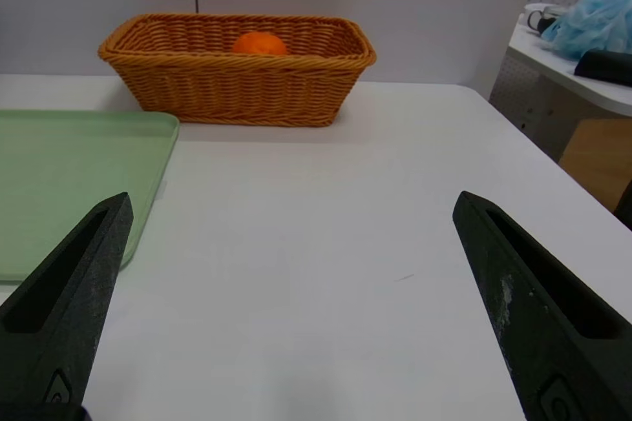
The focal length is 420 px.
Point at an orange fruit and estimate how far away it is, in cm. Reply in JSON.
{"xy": [256, 42], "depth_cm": 48.1}
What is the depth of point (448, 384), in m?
0.232
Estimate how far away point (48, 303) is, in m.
0.083
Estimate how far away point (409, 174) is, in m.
0.410
